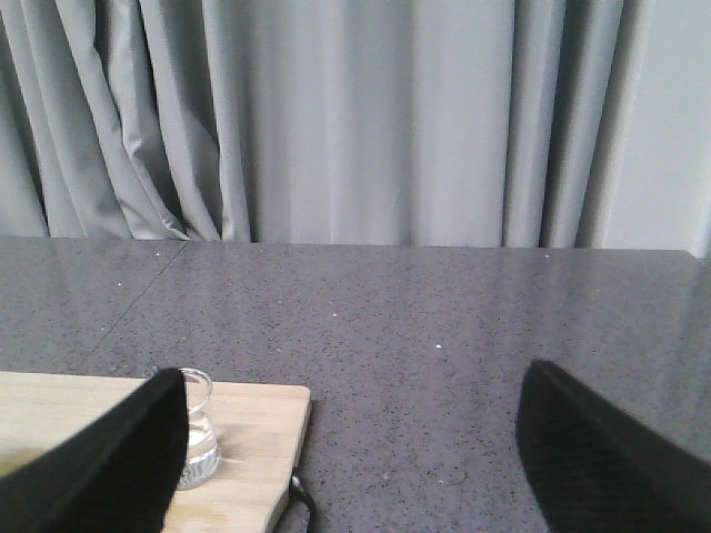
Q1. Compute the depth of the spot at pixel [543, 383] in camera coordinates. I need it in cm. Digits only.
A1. 10.3

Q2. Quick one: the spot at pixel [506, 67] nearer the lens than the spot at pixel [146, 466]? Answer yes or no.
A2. No.

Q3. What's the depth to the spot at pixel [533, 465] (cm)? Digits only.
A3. 10.9

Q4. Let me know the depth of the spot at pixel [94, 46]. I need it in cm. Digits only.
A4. 65.1

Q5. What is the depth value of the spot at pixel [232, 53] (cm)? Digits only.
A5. 66.3

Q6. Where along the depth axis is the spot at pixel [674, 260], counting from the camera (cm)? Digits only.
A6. 69.7

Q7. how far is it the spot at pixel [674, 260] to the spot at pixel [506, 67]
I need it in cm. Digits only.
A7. 32.8

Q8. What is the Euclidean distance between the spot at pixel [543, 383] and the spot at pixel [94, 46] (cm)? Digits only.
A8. 70.4

